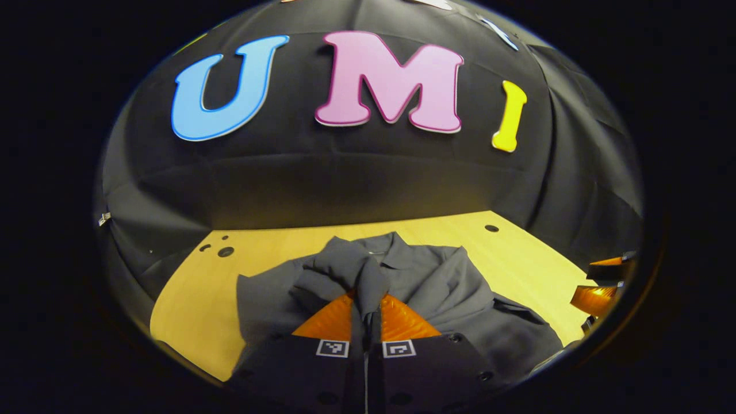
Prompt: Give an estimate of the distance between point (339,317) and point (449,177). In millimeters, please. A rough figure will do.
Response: 494 mm

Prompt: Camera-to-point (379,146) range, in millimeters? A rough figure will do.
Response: 405 mm

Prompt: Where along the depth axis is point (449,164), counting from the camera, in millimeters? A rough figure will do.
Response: 451 mm

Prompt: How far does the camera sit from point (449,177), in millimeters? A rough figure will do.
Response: 478 mm

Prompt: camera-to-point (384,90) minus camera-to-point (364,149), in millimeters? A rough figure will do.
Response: -88 mm

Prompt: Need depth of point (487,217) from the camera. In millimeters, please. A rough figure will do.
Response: 569 mm

